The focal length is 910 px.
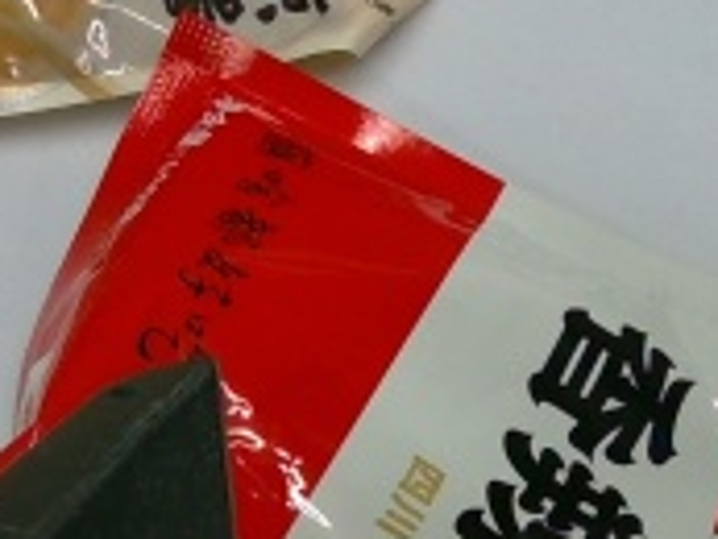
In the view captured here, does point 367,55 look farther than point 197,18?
Yes

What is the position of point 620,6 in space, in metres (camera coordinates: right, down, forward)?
(0.064, -0.064, 0.217)

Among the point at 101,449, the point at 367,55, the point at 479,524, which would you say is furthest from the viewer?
the point at 367,55

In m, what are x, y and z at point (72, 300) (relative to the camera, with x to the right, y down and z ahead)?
(-0.041, 0.005, 0.141)

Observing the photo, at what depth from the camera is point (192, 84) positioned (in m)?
0.175

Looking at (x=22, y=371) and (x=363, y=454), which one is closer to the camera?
(x=363, y=454)

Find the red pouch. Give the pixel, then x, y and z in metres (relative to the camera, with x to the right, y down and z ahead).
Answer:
(574, 532), at (0.033, 0.040, 0.131)

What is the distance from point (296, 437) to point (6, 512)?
0.061 m

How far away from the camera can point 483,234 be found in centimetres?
16.1

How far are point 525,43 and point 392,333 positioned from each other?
0.319 ft

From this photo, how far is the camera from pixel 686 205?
0.586ft

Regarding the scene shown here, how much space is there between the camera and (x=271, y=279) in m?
0.140

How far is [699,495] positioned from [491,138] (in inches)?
3.40

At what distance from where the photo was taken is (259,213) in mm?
148

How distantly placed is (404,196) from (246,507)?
0.065 meters

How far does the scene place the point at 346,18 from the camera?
0.650ft

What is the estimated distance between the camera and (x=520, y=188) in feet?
0.568

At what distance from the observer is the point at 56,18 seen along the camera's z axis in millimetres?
188
